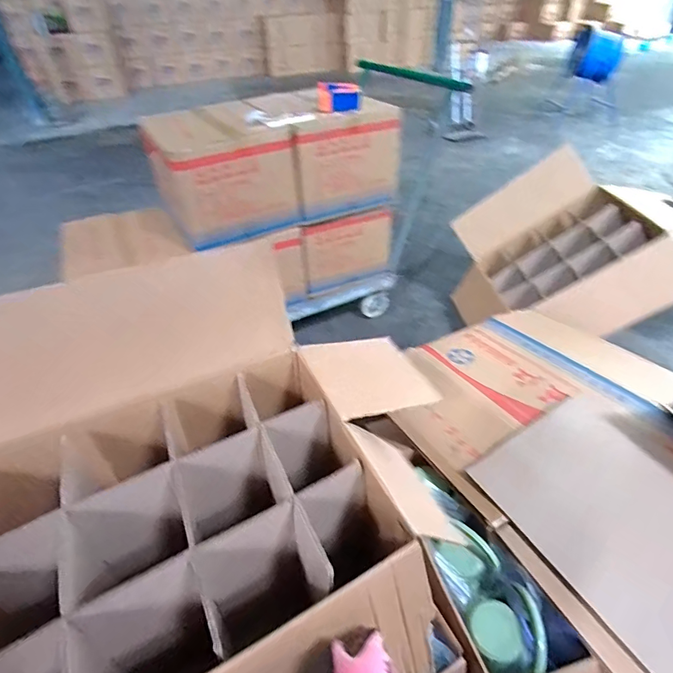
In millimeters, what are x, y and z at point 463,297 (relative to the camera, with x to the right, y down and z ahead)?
(584, -182, 1960)

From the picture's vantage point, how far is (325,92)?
1.606 metres

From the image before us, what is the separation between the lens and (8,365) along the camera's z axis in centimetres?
62.8

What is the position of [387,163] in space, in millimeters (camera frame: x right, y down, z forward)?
(205, -692, 1704)

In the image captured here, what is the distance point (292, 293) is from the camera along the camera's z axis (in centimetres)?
186.2

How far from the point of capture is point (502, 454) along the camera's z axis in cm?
99.5

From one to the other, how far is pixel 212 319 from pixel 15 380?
305 millimetres

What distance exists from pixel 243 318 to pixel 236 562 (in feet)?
1.346

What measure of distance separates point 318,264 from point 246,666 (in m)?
1.556

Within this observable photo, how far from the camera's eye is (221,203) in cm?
148.6

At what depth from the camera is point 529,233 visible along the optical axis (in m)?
1.911

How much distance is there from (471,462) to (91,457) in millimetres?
806

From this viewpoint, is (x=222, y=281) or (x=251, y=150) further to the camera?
(x=251, y=150)

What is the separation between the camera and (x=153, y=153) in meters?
1.509

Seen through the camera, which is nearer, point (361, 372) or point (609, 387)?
point (361, 372)

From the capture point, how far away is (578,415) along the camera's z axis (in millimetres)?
1029

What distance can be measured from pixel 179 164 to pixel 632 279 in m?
1.599

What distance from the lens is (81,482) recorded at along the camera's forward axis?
2.572 ft

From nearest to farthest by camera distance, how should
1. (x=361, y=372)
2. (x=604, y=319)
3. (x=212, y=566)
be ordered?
1. (x=212, y=566)
2. (x=361, y=372)
3. (x=604, y=319)

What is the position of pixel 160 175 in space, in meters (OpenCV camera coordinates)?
(-0.630, -0.578, 1.529)

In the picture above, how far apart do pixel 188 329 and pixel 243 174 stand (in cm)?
90.6

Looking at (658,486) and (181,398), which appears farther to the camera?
(658,486)

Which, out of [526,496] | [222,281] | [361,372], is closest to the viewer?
[222,281]
